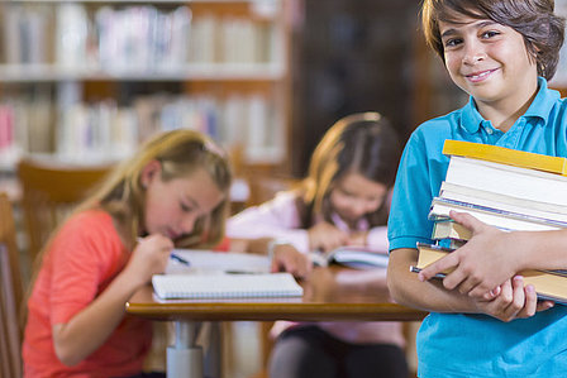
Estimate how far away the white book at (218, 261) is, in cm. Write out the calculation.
Edges: (168, 261), (270, 261)
Real span ≈ 16.8 cm
Span in the image = 270 - 168 = 102 px
Focal length ≈ 2160 px
Depth = focal length × real span / span in the image = 2160 × 16.8 / 102 = 355.8 cm
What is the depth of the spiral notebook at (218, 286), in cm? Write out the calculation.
Edges: (153, 287), (301, 286)
Real span ≈ 22.9 cm
Span in the image = √((301 - 153)² + (287 - 286)²) = 148 px
Depth = focal length × real span / span in the image = 2160 × 22.9 / 148 = 334.2 cm
